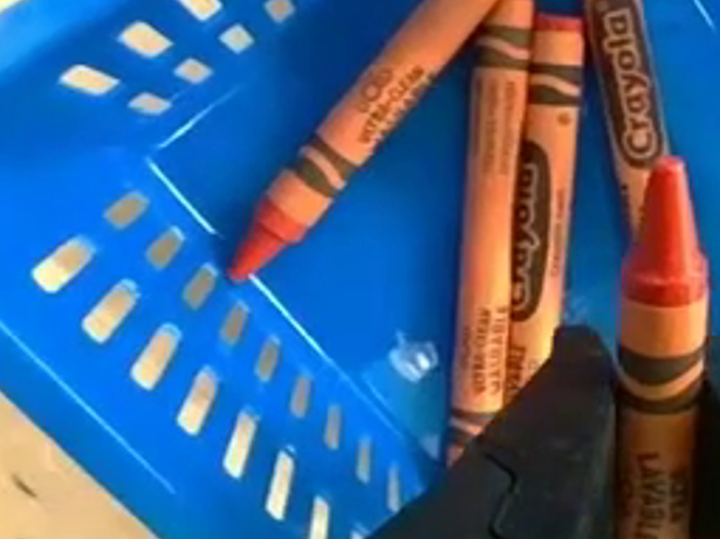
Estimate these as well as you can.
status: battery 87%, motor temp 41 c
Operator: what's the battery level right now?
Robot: 87%
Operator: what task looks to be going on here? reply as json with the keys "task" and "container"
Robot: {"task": "picking up or putting away crayons", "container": "blue plastic basket"}
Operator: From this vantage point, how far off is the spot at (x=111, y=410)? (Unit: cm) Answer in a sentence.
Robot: Measured from the camera, the spot at (x=111, y=410) is 9.7 cm away.
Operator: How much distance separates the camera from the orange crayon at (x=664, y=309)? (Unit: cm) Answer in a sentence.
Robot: From the lens, the orange crayon at (x=664, y=309) is about 8.1 cm away.
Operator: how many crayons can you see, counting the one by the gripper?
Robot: five
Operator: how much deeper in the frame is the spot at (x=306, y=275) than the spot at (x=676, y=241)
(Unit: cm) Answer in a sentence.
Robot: Compared with the spot at (x=676, y=241), the spot at (x=306, y=275) is farther from the lens by 6.7 cm.
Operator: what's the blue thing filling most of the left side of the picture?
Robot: a blue plastic basket
